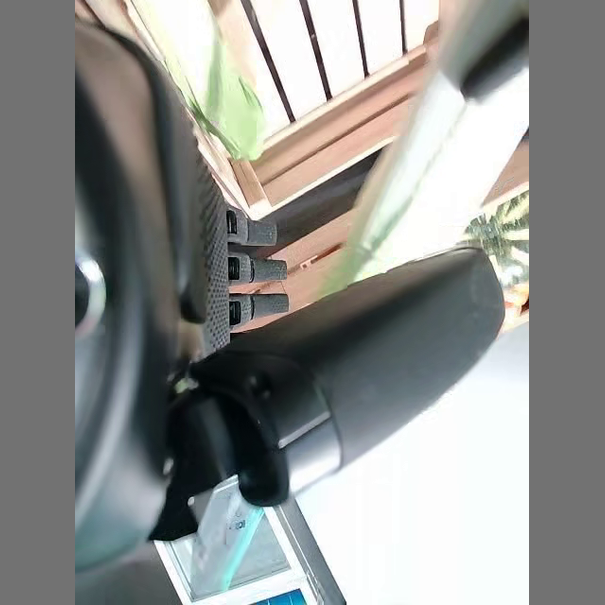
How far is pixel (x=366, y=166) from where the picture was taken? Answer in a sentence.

It's roughly 0.49 meters from the lens.

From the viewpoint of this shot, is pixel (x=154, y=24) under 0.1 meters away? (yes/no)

No.

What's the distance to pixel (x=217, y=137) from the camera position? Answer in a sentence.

Its depth is about 0.42 meters.

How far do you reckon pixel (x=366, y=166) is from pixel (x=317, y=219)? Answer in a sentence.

It comes to 0.12 meters.

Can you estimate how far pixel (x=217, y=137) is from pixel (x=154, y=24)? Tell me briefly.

Roughly 0.14 meters.

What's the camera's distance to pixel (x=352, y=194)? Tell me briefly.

Estimated at 0.48 meters.

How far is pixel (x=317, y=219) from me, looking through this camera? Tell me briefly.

About 0.48 meters.

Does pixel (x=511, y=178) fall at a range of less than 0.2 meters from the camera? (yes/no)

No.

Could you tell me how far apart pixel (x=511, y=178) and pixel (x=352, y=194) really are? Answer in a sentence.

They're about 0.23 meters apart.

